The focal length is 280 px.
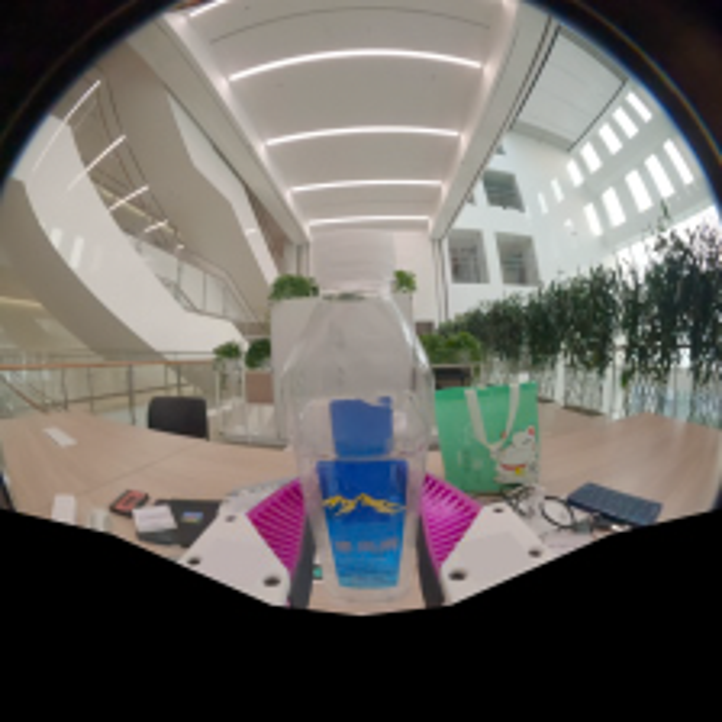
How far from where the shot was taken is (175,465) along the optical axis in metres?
0.671

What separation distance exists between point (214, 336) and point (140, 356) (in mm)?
1744

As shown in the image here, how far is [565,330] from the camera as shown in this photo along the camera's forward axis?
8.563ft

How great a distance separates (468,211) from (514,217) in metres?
1.171

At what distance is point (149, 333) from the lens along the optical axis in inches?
121.27

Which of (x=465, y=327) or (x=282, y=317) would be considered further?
(x=465, y=327)

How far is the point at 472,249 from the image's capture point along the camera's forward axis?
18.503 ft

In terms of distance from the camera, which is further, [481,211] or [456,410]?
[481,211]

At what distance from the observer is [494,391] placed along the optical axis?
532 mm

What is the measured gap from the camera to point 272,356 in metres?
3.032

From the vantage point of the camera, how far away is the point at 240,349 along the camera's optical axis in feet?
10.557

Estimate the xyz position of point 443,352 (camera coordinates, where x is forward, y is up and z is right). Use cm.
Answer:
(294.4, 7.0, 86.3)

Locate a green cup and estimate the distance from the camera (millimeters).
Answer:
(475, 436), 533 millimeters

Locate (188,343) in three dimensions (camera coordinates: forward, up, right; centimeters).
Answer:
(394.7, 26.3, -283.3)

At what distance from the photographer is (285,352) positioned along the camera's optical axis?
9.823 ft

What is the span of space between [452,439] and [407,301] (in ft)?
8.701

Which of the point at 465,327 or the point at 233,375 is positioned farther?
the point at 465,327

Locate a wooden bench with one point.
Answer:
[98,462]

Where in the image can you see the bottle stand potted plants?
(630, 340)

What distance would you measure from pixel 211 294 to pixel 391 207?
4.743 m

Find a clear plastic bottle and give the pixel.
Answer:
[356,420]
